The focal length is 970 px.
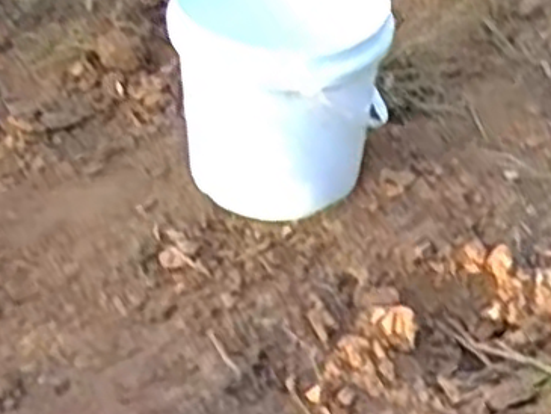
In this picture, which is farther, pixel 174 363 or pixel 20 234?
pixel 20 234

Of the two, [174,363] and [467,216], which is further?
[467,216]

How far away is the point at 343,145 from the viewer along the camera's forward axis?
1168 mm

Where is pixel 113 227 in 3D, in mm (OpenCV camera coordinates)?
(-187, 23, 1154)

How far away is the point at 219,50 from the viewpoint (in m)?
1.115

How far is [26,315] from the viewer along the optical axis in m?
1.046

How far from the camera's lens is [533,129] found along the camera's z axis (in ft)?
4.505

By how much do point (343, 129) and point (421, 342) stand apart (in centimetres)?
26.6

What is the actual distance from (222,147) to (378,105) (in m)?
0.197

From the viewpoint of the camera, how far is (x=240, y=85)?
1.085m

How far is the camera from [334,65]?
1.034 metres

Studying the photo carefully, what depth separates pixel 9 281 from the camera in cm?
107.5

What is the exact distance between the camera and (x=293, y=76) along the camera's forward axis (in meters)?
1.035

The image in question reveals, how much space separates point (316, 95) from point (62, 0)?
597 mm

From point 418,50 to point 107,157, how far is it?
51.0 cm

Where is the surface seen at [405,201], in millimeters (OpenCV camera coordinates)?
(161, -7, 1203)

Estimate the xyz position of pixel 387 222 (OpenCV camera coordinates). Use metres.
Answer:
(0.134, 0.019, 1.165)

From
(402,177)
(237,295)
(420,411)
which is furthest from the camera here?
(402,177)

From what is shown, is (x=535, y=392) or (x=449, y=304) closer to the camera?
(x=535, y=392)

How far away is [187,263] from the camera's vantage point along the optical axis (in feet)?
3.669

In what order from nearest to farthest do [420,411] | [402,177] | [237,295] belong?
1. [420,411]
2. [237,295]
3. [402,177]

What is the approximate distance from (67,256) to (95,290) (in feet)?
0.167

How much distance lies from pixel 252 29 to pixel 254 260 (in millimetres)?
288
